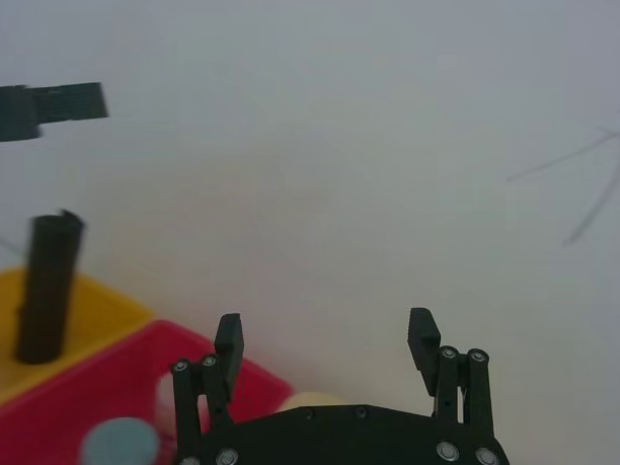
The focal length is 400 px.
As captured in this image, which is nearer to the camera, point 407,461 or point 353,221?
point 407,461

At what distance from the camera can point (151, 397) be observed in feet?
1.431

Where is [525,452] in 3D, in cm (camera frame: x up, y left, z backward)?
(-23.6, -23.0, -42.2)

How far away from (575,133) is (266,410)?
0.394 metres

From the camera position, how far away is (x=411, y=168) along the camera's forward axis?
39.6cm

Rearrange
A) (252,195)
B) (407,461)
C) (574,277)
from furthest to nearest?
(252,195)
(574,277)
(407,461)

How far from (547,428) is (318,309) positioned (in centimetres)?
26.8

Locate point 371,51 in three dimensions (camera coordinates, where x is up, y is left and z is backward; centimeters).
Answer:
(17.4, -5.9, -38.0)

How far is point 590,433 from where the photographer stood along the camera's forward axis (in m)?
0.396

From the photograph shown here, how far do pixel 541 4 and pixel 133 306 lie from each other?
502mm

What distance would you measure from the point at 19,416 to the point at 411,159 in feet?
1.375

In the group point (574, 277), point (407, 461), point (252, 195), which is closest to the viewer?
point (407, 461)

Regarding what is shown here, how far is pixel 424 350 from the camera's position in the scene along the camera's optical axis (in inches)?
5.99

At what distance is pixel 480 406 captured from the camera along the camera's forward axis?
126mm

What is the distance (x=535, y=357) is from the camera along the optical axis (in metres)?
0.399

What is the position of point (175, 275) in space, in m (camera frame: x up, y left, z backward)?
(-0.055, 0.172, -0.510)

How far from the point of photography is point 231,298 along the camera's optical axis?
0.494 meters

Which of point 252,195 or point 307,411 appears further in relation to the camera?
point 252,195

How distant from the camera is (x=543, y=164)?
1.169ft

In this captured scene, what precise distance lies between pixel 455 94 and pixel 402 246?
0.511 feet

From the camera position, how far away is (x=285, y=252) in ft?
1.512

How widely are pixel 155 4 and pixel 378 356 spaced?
46.7 cm

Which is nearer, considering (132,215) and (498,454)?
(498,454)
